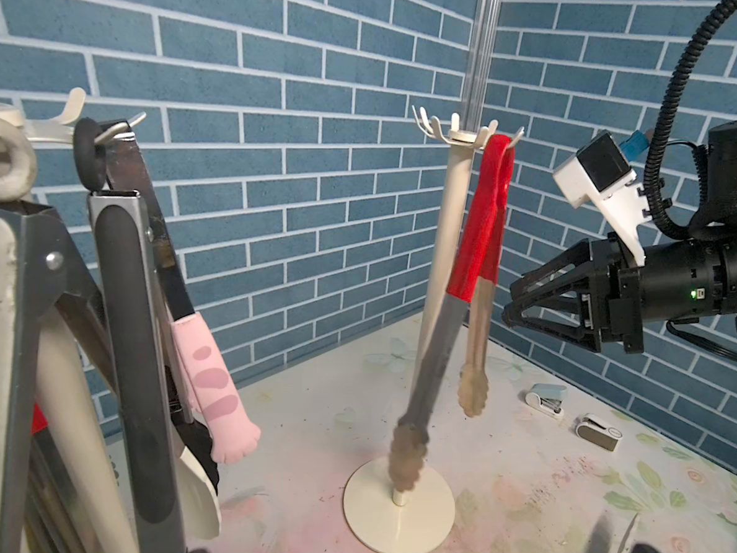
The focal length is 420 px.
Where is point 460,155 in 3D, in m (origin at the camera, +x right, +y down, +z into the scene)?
(0.069, -0.080, 0.304)

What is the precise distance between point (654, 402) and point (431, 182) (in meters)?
0.598

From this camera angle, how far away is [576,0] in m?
0.700

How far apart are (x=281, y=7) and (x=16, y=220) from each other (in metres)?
0.518

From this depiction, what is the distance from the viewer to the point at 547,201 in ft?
2.610

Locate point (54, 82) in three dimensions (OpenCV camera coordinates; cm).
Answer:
(-29.2, -16.9, 45.3)

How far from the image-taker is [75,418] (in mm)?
188

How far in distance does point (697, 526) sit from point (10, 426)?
0.709 metres

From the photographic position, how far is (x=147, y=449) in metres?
0.171

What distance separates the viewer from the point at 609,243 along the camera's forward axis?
301 millimetres

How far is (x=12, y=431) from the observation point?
147mm

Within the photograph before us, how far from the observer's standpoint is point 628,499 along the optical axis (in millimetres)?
517

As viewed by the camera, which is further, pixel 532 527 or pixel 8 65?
pixel 532 527

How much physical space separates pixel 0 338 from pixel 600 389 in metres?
0.888

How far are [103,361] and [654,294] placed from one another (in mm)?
322

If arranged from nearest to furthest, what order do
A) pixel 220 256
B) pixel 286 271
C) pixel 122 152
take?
pixel 122 152, pixel 220 256, pixel 286 271

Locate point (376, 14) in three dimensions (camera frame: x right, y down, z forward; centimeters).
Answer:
(1.8, -36.3, 66.1)

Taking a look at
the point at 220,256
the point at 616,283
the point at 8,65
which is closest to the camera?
the point at 616,283

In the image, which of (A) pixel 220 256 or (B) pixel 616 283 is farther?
(A) pixel 220 256

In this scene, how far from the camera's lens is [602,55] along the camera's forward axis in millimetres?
684

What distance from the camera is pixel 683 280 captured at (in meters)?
0.262

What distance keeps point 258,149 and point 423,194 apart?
379 millimetres

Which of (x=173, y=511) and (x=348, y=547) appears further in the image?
(x=348, y=547)
